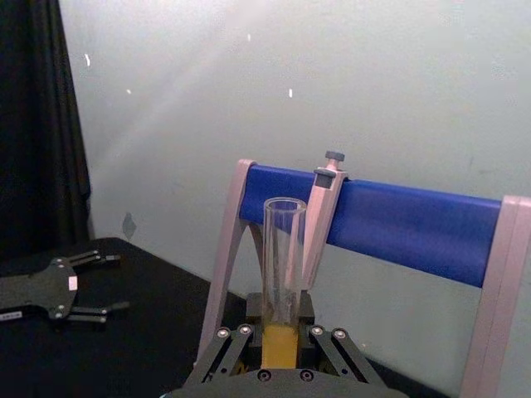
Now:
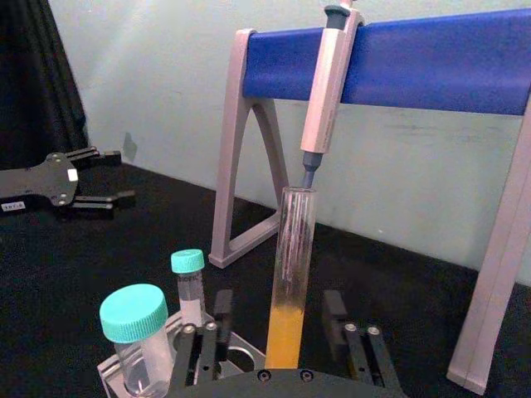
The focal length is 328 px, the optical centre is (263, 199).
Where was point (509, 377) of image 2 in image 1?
out of view
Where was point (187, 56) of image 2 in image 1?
[193, 157]
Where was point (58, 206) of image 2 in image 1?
[54, 319]
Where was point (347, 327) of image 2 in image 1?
on the gripper
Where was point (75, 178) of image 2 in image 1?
[75, 287]
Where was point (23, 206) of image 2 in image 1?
[20, 315]
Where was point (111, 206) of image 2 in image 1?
[105, 318]
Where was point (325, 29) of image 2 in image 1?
[314, 186]
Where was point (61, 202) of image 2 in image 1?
[58, 315]
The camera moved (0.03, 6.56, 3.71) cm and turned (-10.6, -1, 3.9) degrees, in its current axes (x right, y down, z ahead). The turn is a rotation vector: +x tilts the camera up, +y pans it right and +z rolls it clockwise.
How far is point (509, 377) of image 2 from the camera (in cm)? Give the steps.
In image 1: out of view, so can't triangulate
Estimated depth ≈ 26.1 cm
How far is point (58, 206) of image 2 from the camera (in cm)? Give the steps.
In image 1: (54, 319)
Lens distortion: small
With the camera's turn undone = (54, 319) rotated by (10.6, 1, -3.9) degrees = (78, 266)
Parallax in y = 266 - 206 = 60 px
Pixels from centre = 266 - 199 = 67 px
Depth = (focal length · move down - pixels from centre · move ahead) / parallax = (328 · 6.56 - 67 · 3.71) / 60 = (2151.68 - 248.57) / 60 = 1903.11 / 60 = 31.7 cm
